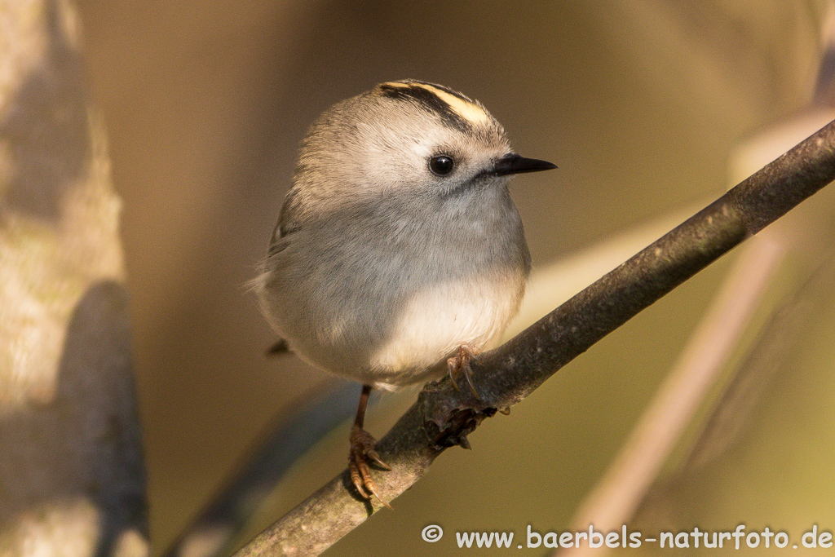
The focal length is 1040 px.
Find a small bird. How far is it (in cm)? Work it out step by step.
Location: (396, 243)
Opposite edges: (353, 484), (437, 86)
Size in pixels = √((437 - 353)² + (484 - 86)²) = 407 px
Actual size ≈ 5.9 cm
Depth = focal length · actual size / size in pixels = 1040 · 5.9 / 407 = 15.1 cm
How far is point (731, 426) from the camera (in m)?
0.113
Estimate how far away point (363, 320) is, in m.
0.143
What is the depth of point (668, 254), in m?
0.102
